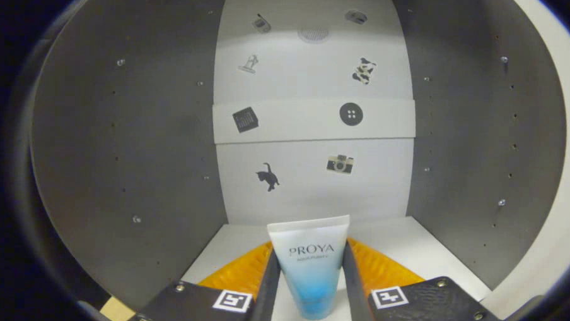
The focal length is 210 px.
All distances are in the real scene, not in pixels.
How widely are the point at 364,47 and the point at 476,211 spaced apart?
1.189 feet

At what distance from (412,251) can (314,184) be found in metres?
0.208

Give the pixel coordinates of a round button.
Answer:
(350, 114)

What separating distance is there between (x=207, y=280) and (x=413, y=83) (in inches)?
16.53

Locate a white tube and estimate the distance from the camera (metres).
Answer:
(311, 269), 0.116 metres

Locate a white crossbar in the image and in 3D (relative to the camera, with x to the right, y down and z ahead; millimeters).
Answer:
[294, 121], at (16, -77, 347)

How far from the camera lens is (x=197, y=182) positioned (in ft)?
0.924

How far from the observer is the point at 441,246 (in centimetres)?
20.5

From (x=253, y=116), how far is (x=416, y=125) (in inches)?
11.54

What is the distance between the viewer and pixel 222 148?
14.14 inches

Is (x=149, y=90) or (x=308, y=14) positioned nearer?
(x=149, y=90)

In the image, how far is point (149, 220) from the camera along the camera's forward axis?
0.171 m

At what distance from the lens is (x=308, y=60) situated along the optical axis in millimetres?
330

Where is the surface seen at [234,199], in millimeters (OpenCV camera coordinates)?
(-95, 81, 369)

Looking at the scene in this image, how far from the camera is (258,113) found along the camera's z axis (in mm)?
349

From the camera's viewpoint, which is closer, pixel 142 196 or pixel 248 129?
pixel 142 196

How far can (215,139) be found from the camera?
1.160ft

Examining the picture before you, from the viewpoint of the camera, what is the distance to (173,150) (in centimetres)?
22.7

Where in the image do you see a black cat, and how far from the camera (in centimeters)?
(268, 177), 36.3 centimeters

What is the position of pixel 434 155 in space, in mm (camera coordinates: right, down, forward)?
(230, -10, 260)
